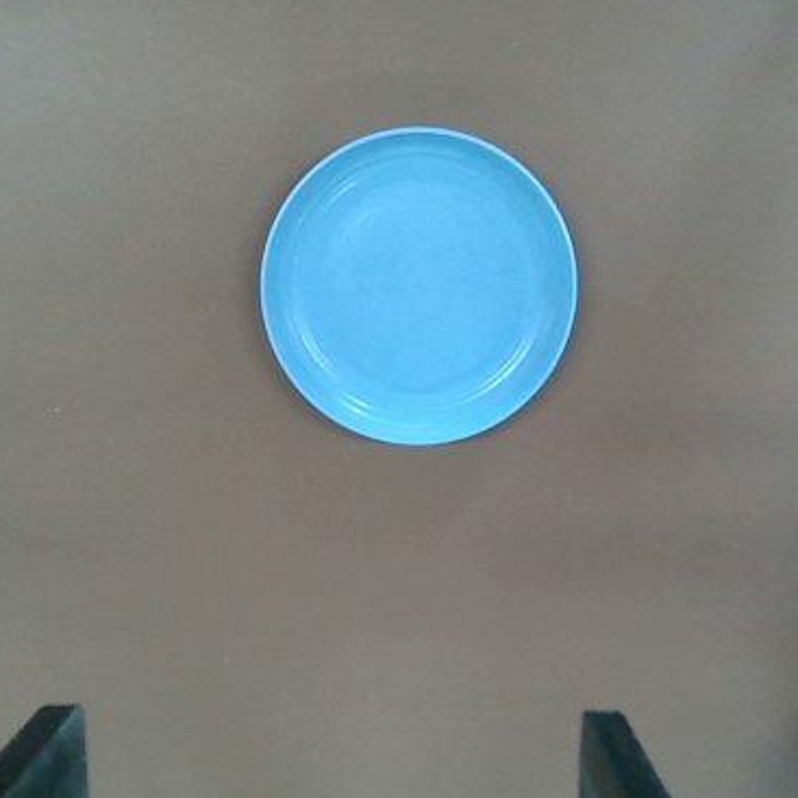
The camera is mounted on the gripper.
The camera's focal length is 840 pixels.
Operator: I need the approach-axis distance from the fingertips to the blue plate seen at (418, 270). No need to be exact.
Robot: 16 in
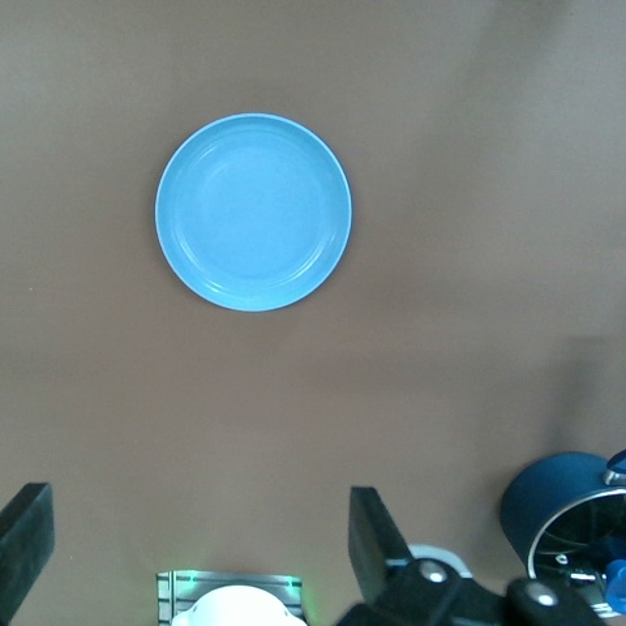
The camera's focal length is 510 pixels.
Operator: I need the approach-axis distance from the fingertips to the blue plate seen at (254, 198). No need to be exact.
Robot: 15 in
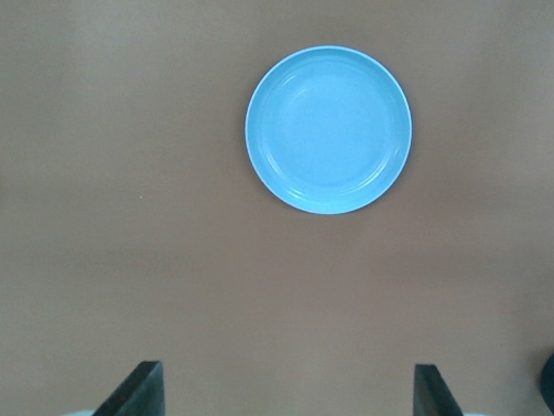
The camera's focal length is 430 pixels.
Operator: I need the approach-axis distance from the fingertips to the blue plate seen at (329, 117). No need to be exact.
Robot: 15 in
